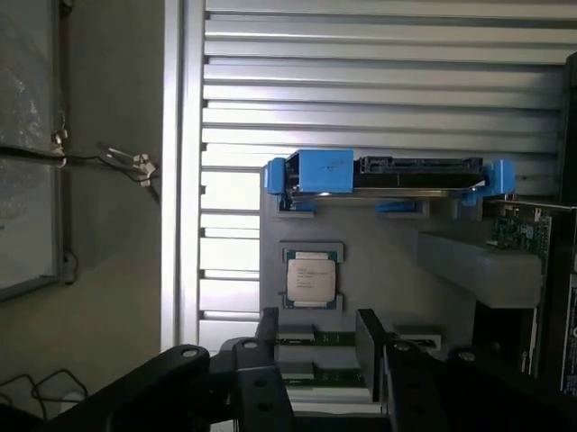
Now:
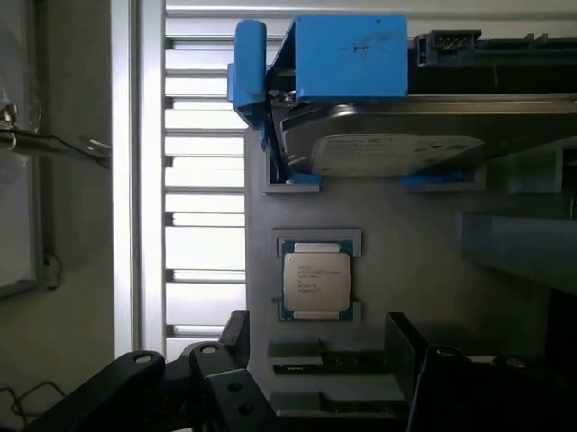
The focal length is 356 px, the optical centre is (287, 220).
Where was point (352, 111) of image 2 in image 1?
[327, 193]
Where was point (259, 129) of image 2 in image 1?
[277, 195]
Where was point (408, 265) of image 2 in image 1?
[378, 269]
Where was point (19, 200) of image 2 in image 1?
[42, 201]
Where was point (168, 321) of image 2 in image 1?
[200, 308]
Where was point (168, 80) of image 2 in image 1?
[204, 130]
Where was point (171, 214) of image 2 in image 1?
[204, 229]
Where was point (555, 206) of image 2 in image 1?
[485, 229]
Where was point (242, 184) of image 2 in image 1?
[257, 208]
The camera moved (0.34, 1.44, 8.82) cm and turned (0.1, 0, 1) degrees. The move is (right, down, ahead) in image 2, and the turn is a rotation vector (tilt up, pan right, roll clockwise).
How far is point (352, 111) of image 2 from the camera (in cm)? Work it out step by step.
In image 1: (327, 193)
Lens distortion: small
Corrected for the turn = (327, 193) rotated by (-0.1, 0, -1) degrees = (327, 193)
Shift in y = 193 - 111 = 82 px
Pixels from centre = 193 - 220 = -27 px
Depth = (focal length · move down - pixels from centre · move ahead) / shift = (356 · 1.44 - (-27) · 8.82) / 82 = (512.64 - (-238.14)) / 82 = 750.78 / 82 = 9.2 cm
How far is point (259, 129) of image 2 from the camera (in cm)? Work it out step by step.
In image 1: (277, 195)
Lens distortion: small
Corrected for the turn = (277, 195) rotated by (-0.1, 0, -1) degrees = (277, 196)
Shift in y = 196 - 129 = 67 px
Pixels from centre = 196 - 220 = -24 px
Depth = (focal length · move down - pixels from centre · move ahead) / shift = (356 · 1.44 - (-24) · 8.82) / 67 = (512.64 - (-211.68)) / 67 = 724.32 / 67 = 10.8 cm
